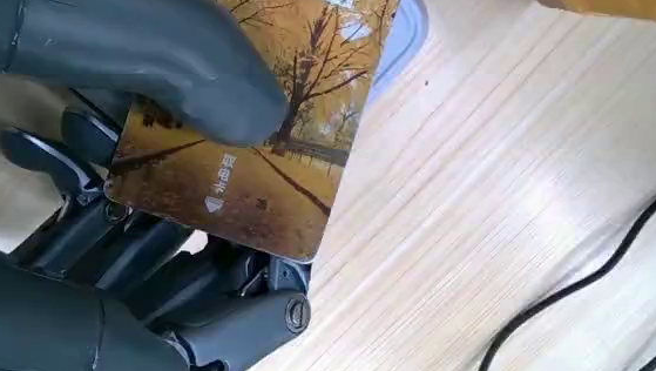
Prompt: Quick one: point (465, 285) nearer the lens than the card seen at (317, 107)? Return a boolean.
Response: False

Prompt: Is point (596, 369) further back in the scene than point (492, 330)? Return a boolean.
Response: True

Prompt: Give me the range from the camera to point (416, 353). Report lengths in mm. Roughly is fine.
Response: 293 millimetres.

